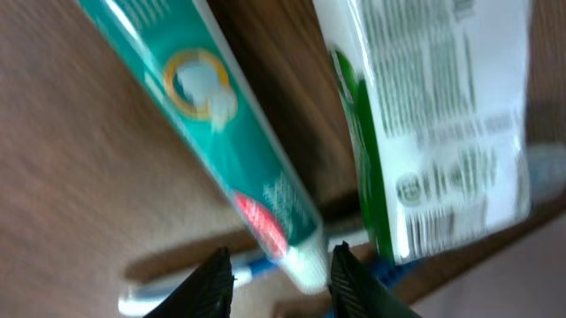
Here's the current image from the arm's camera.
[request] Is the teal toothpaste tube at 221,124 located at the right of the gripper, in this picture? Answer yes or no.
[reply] no
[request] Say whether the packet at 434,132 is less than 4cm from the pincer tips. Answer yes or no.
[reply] no
